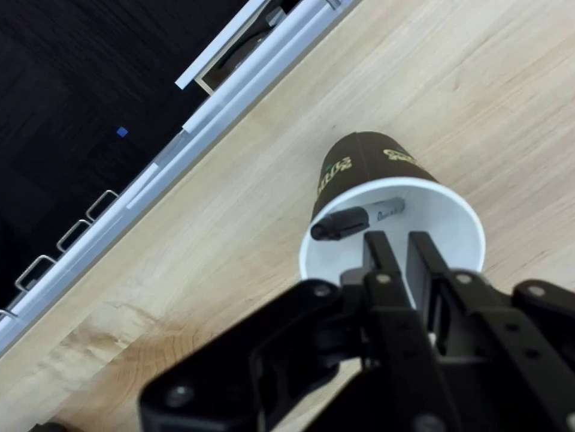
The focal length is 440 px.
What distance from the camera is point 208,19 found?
43.22 inches

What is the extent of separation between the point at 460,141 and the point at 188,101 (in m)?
1.02

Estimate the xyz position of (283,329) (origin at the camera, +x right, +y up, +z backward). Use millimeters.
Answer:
(-1, -26, -103)

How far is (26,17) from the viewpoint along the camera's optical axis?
1108mm

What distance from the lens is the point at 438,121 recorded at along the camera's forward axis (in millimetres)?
280

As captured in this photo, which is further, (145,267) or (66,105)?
(66,105)

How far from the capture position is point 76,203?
1.34 metres

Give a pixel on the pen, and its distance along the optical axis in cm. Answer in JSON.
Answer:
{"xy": [347, 222], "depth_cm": 20.1}

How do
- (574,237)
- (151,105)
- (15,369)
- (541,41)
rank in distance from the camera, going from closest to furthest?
(541,41) < (574,237) < (15,369) < (151,105)

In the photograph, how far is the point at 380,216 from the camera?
0.29 meters

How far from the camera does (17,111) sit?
1.22m

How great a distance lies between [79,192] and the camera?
132.6 cm

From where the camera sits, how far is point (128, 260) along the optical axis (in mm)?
342

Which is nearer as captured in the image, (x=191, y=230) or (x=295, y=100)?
(x=295, y=100)

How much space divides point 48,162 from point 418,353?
1393mm

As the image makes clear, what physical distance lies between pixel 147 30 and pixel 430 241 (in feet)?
3.74

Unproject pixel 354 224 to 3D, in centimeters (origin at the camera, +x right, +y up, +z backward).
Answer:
(3.2, -0.4, -20.5)

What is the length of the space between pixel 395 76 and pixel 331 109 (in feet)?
0.14
